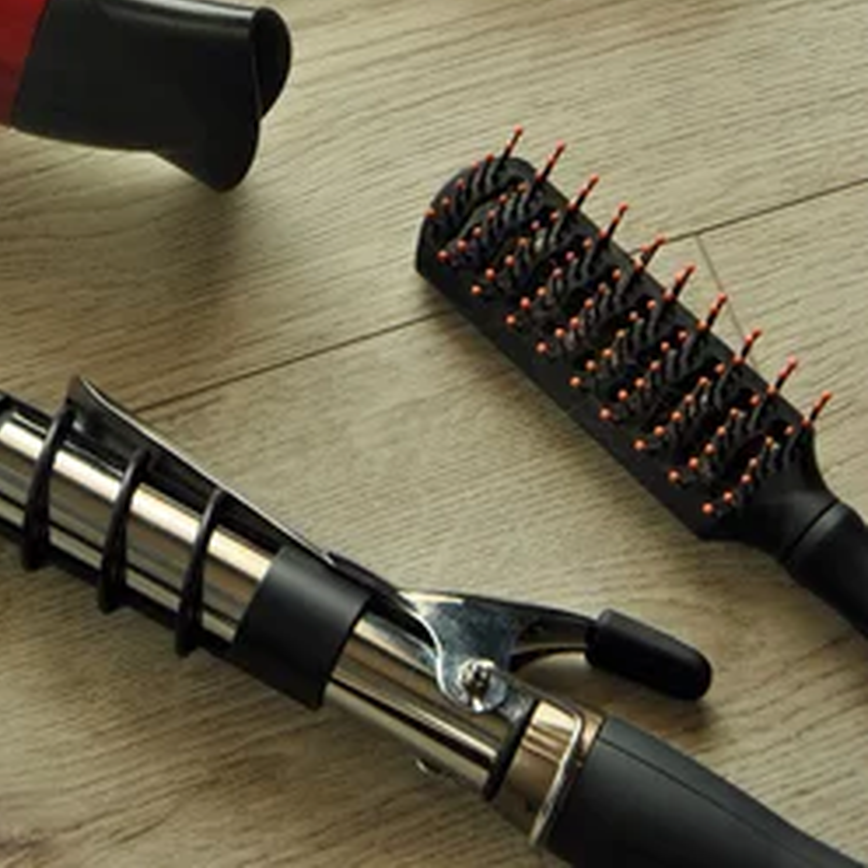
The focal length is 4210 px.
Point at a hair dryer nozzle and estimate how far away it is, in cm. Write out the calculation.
Position in the image: (152, 64)
Opposite edges: (40, 26), (271, 106)
Span in the image = √((271 − 40)² + (106 − 26)²) = 244 px
Real span ≈ 5.8 cm
Distance = focal length × real span / span in the image = 4210 × 5.8 / 244 = 100.1 cm
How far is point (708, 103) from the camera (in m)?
1.04
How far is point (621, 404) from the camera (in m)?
0.99
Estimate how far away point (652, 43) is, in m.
1.04
